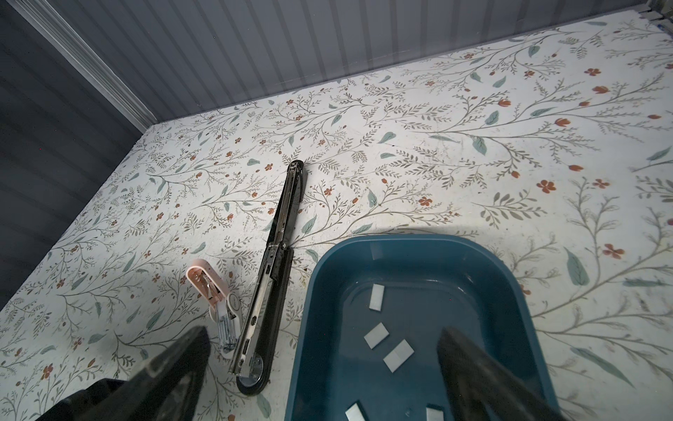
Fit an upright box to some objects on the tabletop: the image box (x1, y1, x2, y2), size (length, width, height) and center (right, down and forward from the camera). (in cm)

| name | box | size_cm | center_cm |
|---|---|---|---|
| black long-arm stapler | [230, 160, 306, 395] | [27.7, 3.3, 3.1] | [-7.5, 5.4, 30.8] |

